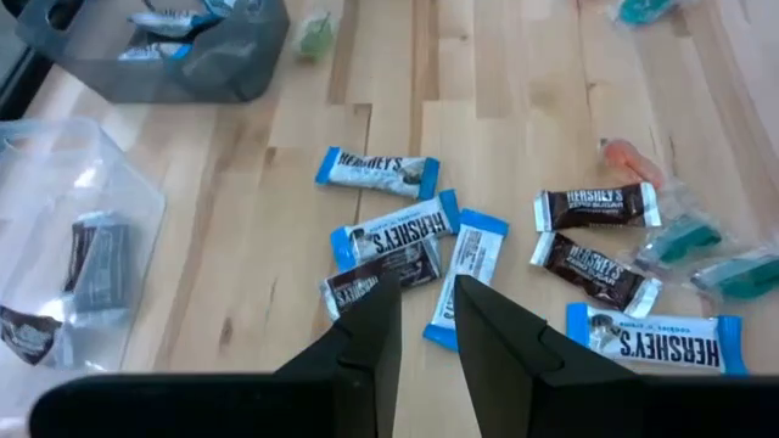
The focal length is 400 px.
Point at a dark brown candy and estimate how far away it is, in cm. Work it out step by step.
Position in the image: (623, 290)
Edge pixels: (586, 292), (604, 255)
Size in pixels = sqrt((604 - 586)^2 + (292 - 255)^2) = 41 px
Physical size ≈ 2.6 cm
Distance from the camera = focal length * physical size / size in pixels = 400 * 2.6 / 41 = 25.4 cm
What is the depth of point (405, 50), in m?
0.361
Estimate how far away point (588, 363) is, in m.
0.061
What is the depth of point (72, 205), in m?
0.337
